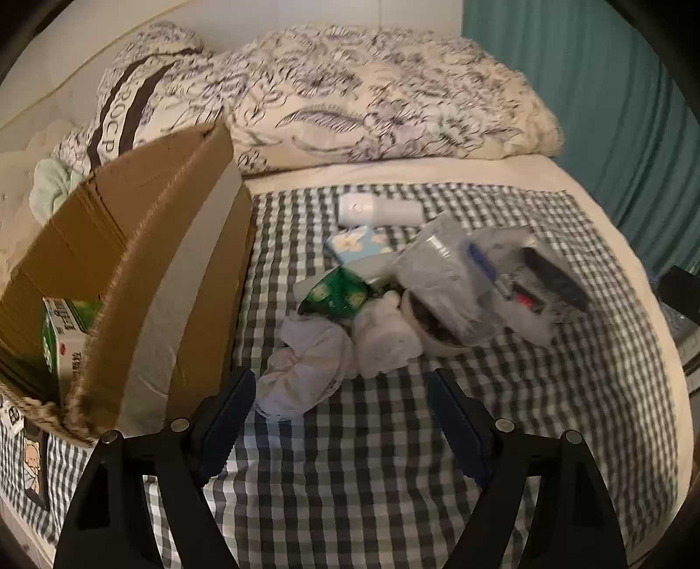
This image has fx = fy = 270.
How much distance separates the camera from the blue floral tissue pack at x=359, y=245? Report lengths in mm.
It's about 270 millimeters away.
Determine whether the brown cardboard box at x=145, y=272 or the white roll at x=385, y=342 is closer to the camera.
The nearer one is the brown cardboard box.
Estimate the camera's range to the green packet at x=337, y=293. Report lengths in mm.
The green packet at x=337, y=293 sits about 203 millimeters away.
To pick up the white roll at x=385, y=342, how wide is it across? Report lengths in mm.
The white roll at x=385, y=342: about 45 millimeters.
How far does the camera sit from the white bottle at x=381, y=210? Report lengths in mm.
Close to 290 millimeters.
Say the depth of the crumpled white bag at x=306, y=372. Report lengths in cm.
I'd say 18.5 centimeters.
